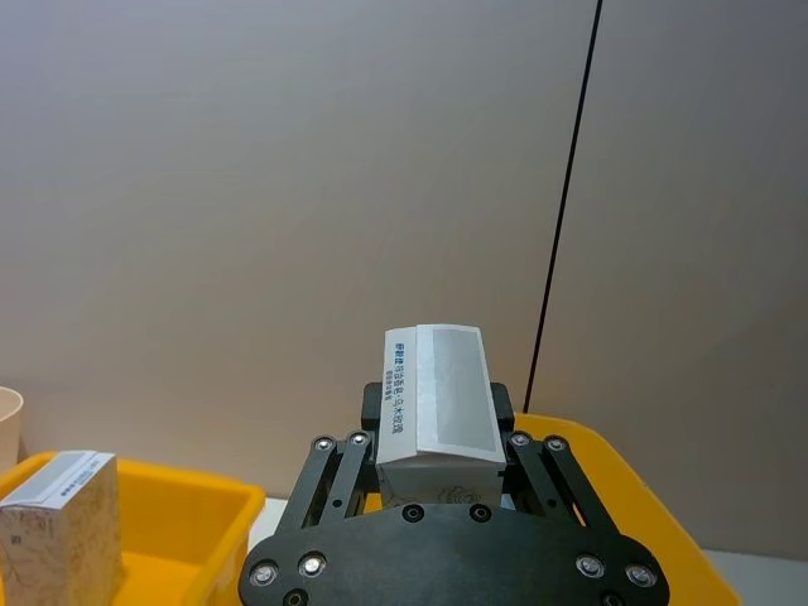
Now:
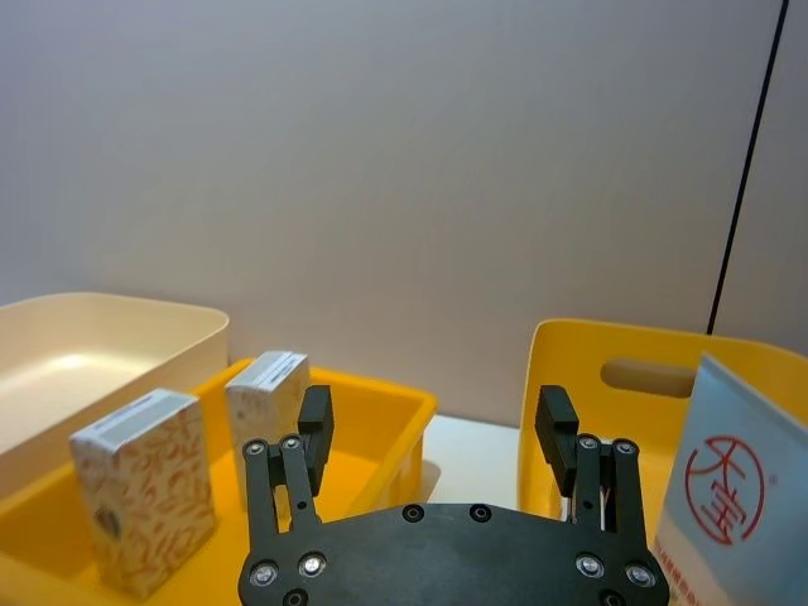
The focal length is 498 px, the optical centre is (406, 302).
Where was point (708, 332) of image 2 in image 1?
[525, 411]
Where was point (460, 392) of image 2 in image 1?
[296, 472]
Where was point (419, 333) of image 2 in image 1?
[254, 413]
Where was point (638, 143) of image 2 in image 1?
[464, 238]
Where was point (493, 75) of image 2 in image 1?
[332, 163]
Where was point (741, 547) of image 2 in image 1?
out of view
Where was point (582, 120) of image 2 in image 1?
[415, 213]
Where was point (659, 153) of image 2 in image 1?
[482, 249]
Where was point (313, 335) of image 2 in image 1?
[133, 415]
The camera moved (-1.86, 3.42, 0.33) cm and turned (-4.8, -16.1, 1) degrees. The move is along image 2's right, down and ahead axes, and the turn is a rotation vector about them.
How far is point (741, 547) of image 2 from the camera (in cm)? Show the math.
Match in image 1: out of view, so can't triangulate
Depth ≈ 16.9 cm
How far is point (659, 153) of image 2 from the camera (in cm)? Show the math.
Match in image 1: (482, 249)
Lens distortion: small
With the camera's turn undone = (482, 249) rotated by (4.8, 16.1, -1) degrees = (637, 197)
Parallax in y = 197 - 153 = 44 px
Pixels from centre = 197 - 302 = -105 px
Depth = (focal length · move down - pixels from centre · move ahead) / parallax = (498 · 3.42 - (-105) · 0.33) / 44 = (1703.16 - (-34.65)) / 44 = 1737.81 / 44 = 39.5 cm
